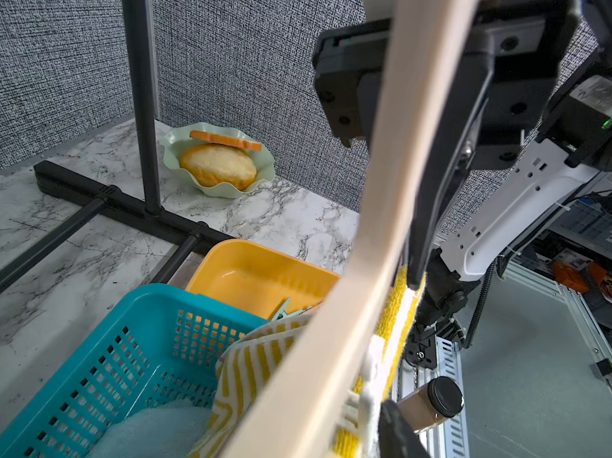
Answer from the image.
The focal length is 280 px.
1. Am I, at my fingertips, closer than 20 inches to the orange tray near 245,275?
Yes
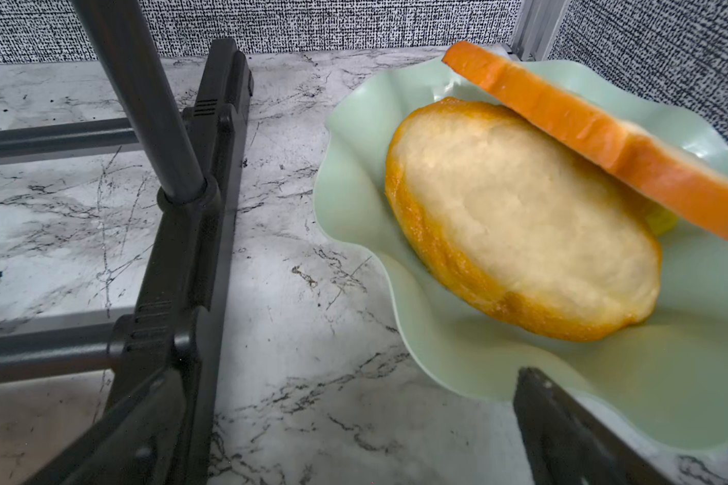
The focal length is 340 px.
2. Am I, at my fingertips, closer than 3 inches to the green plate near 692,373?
No
